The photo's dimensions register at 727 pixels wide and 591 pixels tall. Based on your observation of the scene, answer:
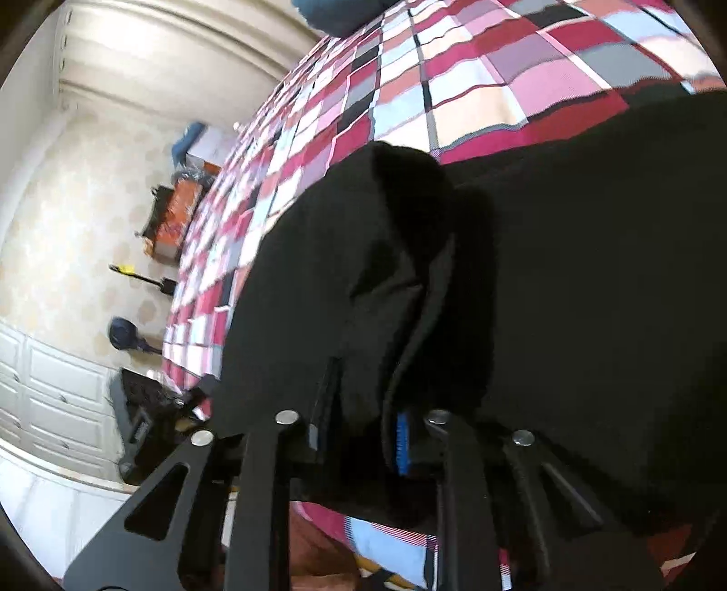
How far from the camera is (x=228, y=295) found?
0.405 metres

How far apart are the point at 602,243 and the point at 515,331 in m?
0.052

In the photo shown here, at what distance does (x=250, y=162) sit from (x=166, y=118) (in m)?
1.855

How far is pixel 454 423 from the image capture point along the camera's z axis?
7.0 centimetres

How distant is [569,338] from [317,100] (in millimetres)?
539

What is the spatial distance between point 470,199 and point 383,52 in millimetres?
387

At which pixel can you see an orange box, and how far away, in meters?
(180,214), 1.639 meters

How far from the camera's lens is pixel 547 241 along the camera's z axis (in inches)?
3.84

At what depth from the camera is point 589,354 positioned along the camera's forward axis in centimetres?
7.7

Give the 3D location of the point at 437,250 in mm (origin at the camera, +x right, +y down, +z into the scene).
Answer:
(32, -18, 116)

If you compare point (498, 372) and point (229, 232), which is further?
point (229, 232)

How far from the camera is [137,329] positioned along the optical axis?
5.264ft

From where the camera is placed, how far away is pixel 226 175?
36.17 inches

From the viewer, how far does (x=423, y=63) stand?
0.769 feet

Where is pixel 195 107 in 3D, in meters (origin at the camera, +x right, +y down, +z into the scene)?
(-1.209, -1.335, 1.405)

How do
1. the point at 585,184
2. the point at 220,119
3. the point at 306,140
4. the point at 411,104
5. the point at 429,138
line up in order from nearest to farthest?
the point at 585,184
the point at 429,138
the point at 411,104
the point at 306,140
the point at 220,119

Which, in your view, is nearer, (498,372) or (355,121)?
(498,372)

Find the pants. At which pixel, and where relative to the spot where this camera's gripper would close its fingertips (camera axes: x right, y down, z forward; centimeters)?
[568,273], offset (8.0, -4.4, -4.0)

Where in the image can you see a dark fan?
(121, 334)

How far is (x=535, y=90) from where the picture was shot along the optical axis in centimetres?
12.7
